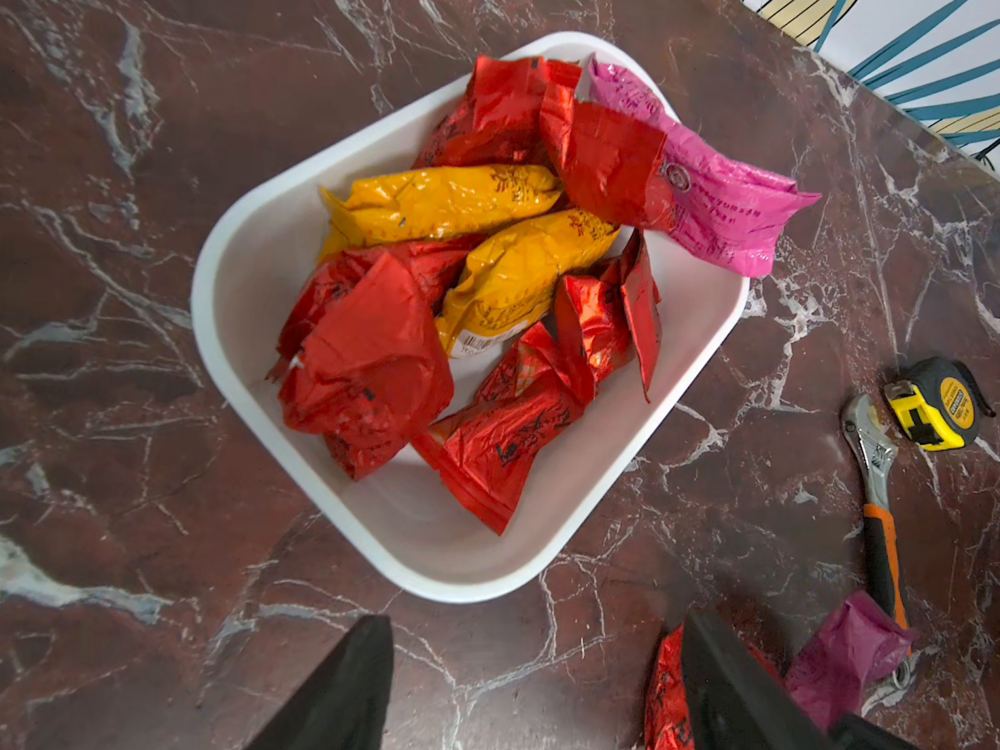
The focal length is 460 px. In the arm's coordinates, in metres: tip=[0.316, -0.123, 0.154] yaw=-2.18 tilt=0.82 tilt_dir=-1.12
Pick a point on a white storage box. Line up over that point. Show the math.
White storage box: pixel (480, 568)
Going straight down, the gripper lands at: (436, 570)
Error right in the image ≈ 0.019 m
Error up in the image ≈ -0.001 m
Image right, in the arm's axes = (cos(yaw), sin(yaw)) = (cos(-2.18), sin(-2.18)) = (-0.572, -0.820)
Image up, in the arm's axes = (-sin(yaw), cos(yaw)) = (0.820, -0.572)
Move = error right × image right + error up × image up = 0.019 × (-0.572, -0.820) + (-0.001) × (0.820, -0.572) = (-0.012, -0.015) m
New position = tip + move = (0.316, -0.123) + (-0.012, -0.015) = (0.304, -0.138) m
Distance to move = √((-0.012)² + (-0.015)²) = 0.019 m
Lined up before moving (within 0.02 m)? 0.019 < 0.02, so yes
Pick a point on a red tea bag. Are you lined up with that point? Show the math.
Red tea bag: pixel (367, 387)
Going straight down, the gripper lands at: (436, 570)
Error right in the image ≈ -0.027 m
Error up in the image ≈ 0.060 m
Image right, in the arm's axes = (cos(yaw), sin(yaw)) = (cos(-2.18), sin(-2.18)) = (-0.572, -0.820)
Image up, in the arm's axes = (-sin(yaw), cos(yaw)) = (0.820, -0.572)
Move = error right × image right + error up × image up = -0.027 × (-0.572, -0.820) + 0.060 × (0.820, -0.572) = (0.065, -0.012) m
New position = tip + move = (0.316, -0.123) + (0.065, -0.012) = (0.381, -0.135) m
Distance to move = √(0.065² + (-0.012)²) = 0.066 m
Lined up (within 0.02 m)? 0.066 ≥ 0.02, so no
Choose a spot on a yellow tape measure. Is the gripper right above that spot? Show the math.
Yellow tape measure: pixel (938, 401)
Going straight down, the gripper lands at: (436, 570)
Error right in the image ≈ 0.419 m
Error up in the image ≈ 0.088 m
Image right, in the arm's axes = (cos(yaw), sin(yaw)) = (cos(-2.18), sin(-2.18)) = (-0.572, -0.820)
Image up, in the arm's axes = (-sin(yaw), cos(yaw)) = (0.820, -0.572)
Move = error right × image right + error up × image up = 0.419 × (-0.572, -0.820) + 0.088 × (0.820, -0.572) = (-0.168, -0.394) m
New position = tip + move = (0.316, -0.123) + (-0.168, -0.394) = (0.148, -0.517) m
Distance to move = √((-0.168)² + (-0.394)²) = 0.428 m
Lined up (within 0.02 m)? 0.428 ≥ 0.02, so no
